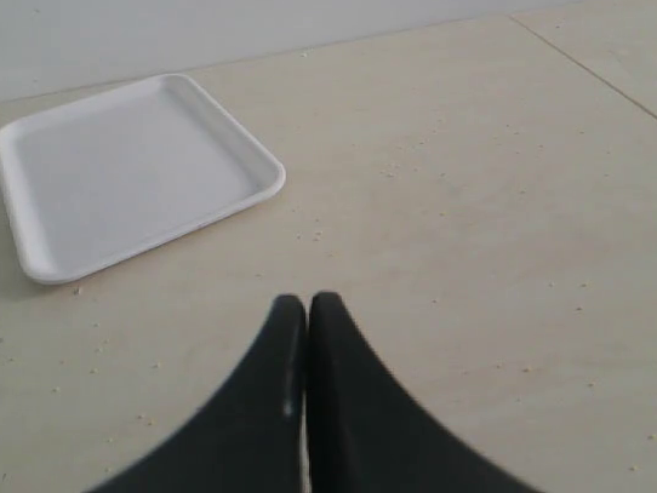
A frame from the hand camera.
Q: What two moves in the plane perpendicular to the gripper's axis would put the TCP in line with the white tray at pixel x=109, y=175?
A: 164 mm to the left / 103 mm down
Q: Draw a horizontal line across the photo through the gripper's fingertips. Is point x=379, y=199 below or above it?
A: Above
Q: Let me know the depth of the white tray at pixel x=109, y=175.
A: 503 mm
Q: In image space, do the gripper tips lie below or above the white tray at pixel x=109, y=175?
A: Below
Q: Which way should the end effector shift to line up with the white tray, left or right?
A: Left
